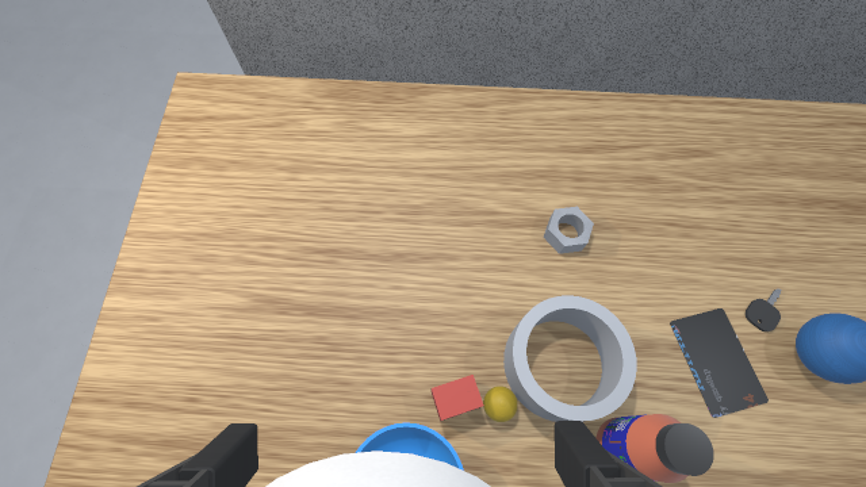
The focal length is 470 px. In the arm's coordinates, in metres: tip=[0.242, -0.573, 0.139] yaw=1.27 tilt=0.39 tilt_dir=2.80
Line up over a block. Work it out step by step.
Block: pixel (456, 398)
Going straight down, the gripper lands at: (418, 438)
Error right in the image ≈ 0.031 m
Error up in the image ≈ 0.029 m
Image right, in the arm's axes = (cos(yaw), sin(yaw)) = (cos(1.27), sin(1.27)) = (0.296, 0.955)
Image up, in the arm's axes = (-sin(yaw), cos(yaw)) = (-0.955, 0.296)
Move = error right × image right + error up × image up = 0.031 × (0.296, 0.955) + 0.029 × (-0.955, 0.296) = (-0.019, 0.038) m
New position = tip + move = (0.242, -0.573) + (-0.019, 0.038) = (0.223, -0.535) m
Distance to move = √((-0.019)² + 0.038²) = 0.042 m
Lined up to begin with (within 0.02 m)? 0.042 ≥ 0.02, so no
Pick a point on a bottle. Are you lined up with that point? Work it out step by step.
Bottle: pixel (658, 445)
Going straight down, the gripper lands at: (418, 438)
Error right in the image ≈ 0.154 m
Error up in the image ≈ -0.004 m
Image right, in the arm's axes = (cos(yaw), sin(yaw)) = (cos(1.27), sin(1.27)) = (0.296, 0.955)
Image up, in the arm's axes = (-sin(yaw), cos(yaw)) = (-0.955, 0.296)
Move = error right × image right + error up × image up = 0.154 × (0.296, 0.955) + (-0.004) × (-0.955, 0.296) = (0.049, 0.146) m
New position = tip + move = (0.242, -0.573) + (0.049, 0.146) = (0.291, -0.427) m
Distance to move = √(0.049² + 0.146²) = 0.154 m
Lined up (within 0.02 m)? 0.154 ≥ 0.02, so no
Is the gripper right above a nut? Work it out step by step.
Nut: pixel (574, 221)
Going straight down, the gripper lands at: (418, 438)
Error right in the image ≈ 0.150 m
Error up in the image ≈ 0.194 m
Image right, in the arm's axes = (cos(yaw), sin(yaw)) = (cos(1.27), sin(1.27)) = (0.296, 0.955)
Image up, in the arm's axes = (-sin(yaw), cos(yaw)) = (-0.955, 0.296)
Move = error right × image right + error up × image up = 0.150 × (0.296, 0.955) + 0.194 × (-0.955, 0.296) = (-0.141, 0.201) m
New position = tip + move = (0.242, -0.573) + (-0.141, 0.201) = (0.101, -0.372) m
Distance to move = √((-0.141)² + 0.201²) = 0.246 m
Lined up (within 0.02 m)? 0.246 ≥ 0.02, so no
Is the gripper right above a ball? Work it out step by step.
Ball: pixel (499, 403)
Going straight down, the gripper lands at: (418, 438)
Error right in the image ≈ 0.065 m
Error up in the image ≈ 0.026 m
Image right, in the arm's axes = (cos(yaw), sin(yaw)) = (cos(1.27), sin(1.27)) = (0.296, 0.955)
Image up, in the arm's axes = (-sin(yaw), cos(yaw)) = (-0.955, 0.296)
Move = error right × image right + error up × image up = 0.065 × (0.296, 0.955) + 0.026 × (-0.955, 0.296) = (-0.006, 0.070) m
New position = tip + move = (0.242, -0.573) + (-0.006, 0.070) = (0.236, -0.503) m
Distance to move = √((-0.006)² + 0.070²) = 0.070 m
Lined up (within 0.02 m)? 0.070 ≥ 0.02, so no
